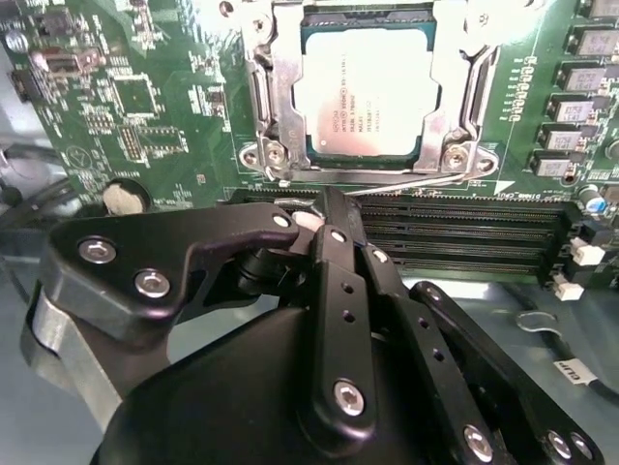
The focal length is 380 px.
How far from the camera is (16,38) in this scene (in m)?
0.15

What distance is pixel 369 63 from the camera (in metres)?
0.13

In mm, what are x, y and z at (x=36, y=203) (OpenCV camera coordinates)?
(-153, -15, 213)

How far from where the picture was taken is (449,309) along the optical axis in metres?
0.11

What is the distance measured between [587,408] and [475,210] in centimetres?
8.4

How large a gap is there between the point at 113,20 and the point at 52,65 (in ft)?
0.09

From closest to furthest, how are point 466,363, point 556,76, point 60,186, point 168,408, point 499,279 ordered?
point 168,408
point 466,363
point 556,76
point 499,279
point 60,186

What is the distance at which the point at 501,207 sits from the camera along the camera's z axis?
15.9 centimetres

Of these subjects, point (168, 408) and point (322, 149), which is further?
point (322, 149)

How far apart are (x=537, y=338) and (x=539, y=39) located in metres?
0.12

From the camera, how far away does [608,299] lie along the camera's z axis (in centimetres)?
17.4

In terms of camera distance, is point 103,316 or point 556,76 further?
point 556,76

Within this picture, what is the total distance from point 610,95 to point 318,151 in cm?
10.1

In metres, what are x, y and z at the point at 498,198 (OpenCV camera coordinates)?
(0.079, -0.013, 0.158)

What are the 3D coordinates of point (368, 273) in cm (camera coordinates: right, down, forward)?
(1.8, 1.3, 11.2)

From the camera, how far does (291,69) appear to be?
0.13 metres

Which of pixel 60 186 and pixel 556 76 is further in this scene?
pixel 60 186

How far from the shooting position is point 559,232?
155mm

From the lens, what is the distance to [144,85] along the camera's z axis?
0.502 ft

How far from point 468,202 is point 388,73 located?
67mm

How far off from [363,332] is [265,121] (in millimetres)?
97

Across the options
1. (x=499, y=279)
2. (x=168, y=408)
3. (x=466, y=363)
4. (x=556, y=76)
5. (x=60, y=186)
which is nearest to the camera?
(x=168, y=408)

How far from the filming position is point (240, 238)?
0.10 metres
